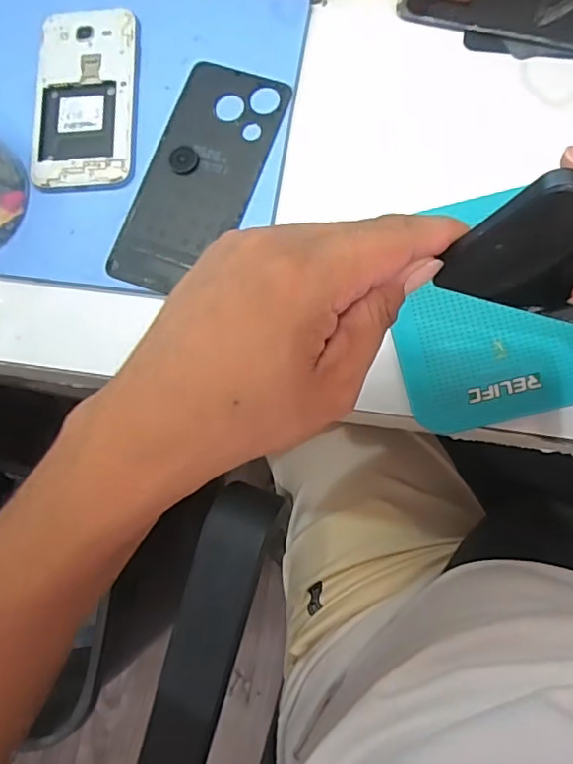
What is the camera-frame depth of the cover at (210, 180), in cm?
36.0
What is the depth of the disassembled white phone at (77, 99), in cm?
37.0
